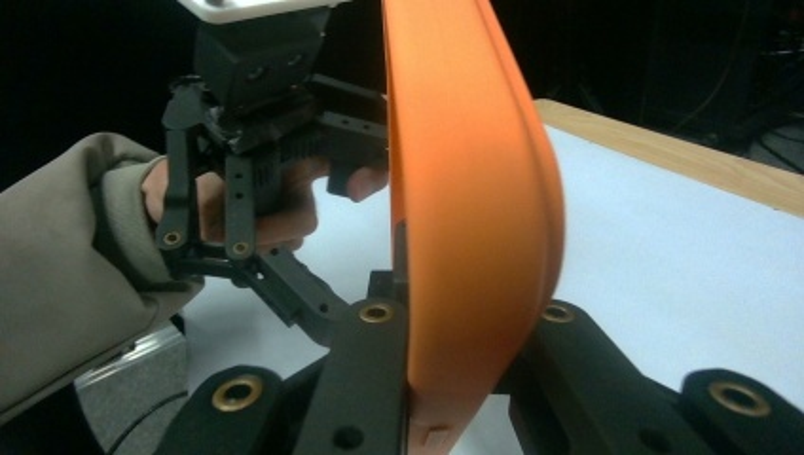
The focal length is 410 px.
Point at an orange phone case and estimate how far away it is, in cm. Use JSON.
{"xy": [476, 182], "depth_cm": 4.5}
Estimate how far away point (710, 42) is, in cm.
125.0
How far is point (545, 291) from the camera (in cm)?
5.0
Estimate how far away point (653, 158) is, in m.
0.481
